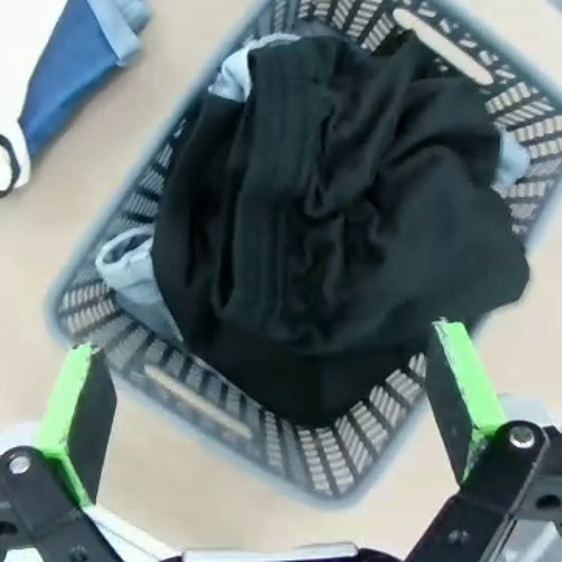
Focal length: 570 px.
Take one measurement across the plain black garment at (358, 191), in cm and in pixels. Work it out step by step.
Physical size ≈ 23.5 cm
Endpoints: (173, 314), (485, 108)
Size in the image = √((485 − 173)² + (314 − 108)²) = 374 px
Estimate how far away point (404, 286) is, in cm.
29.0
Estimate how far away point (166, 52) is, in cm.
43.5
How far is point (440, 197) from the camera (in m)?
0.30
